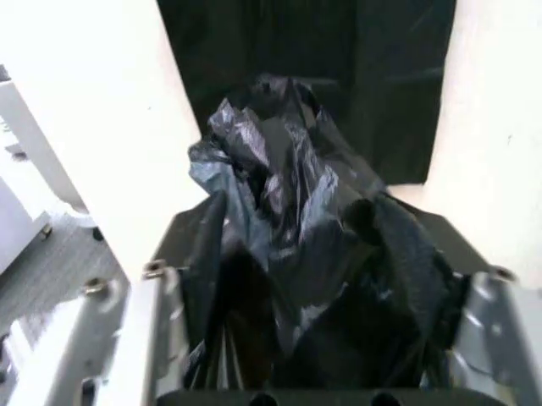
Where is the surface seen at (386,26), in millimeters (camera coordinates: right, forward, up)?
(120, 278, 136)

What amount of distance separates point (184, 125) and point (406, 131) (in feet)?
1.085

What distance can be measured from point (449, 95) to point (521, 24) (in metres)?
0.072

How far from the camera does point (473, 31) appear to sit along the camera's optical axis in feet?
0.922

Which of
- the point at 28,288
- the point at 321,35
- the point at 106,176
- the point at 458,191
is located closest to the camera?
the point at 321,35

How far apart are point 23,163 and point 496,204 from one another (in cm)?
212.1

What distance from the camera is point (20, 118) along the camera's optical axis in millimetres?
787

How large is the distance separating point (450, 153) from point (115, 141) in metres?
0.548

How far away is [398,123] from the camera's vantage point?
1.072 feet

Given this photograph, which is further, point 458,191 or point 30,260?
point 30,260

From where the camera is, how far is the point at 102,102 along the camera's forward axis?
47.1 centimetres

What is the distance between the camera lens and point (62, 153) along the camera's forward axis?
0.568 metres

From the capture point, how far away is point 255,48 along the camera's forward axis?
1.057 ft

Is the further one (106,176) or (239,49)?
(106,176)

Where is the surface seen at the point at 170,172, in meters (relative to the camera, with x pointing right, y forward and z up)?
(-0.184, 0.516, 0.046)

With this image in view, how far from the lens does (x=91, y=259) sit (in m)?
1.009

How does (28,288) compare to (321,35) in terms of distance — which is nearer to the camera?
(321,35)

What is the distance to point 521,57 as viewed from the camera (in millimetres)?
282

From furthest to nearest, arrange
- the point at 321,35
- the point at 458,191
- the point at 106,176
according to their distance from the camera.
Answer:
the point at 106,176 → the point at 458,191 → the point at 321,35

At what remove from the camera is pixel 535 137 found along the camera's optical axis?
317 mm

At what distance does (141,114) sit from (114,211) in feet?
0.802

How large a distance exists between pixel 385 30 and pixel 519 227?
298 millimetres

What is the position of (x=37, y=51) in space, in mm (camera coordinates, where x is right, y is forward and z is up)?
(-380, 447, 190)
